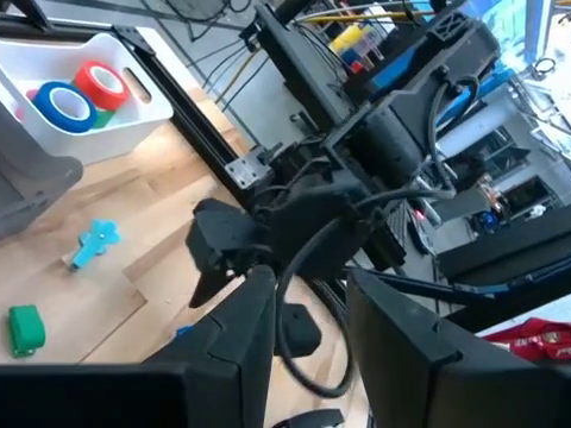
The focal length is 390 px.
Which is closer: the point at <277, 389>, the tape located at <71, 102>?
Pretty sure it's the tape located at <71, 102>.
